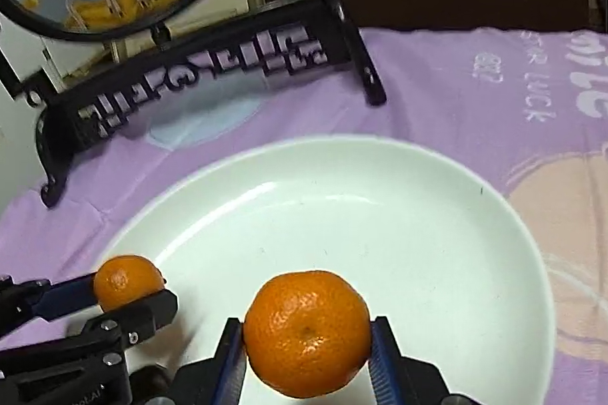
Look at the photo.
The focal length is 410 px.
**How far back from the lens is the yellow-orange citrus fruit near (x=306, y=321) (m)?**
0.107 metres.

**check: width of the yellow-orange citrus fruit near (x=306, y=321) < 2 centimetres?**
No.

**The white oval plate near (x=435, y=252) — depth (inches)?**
Roughly 8.5 inches from the viewpoint.

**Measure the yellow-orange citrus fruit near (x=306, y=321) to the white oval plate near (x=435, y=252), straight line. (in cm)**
Approximately 12.9 centimetres.

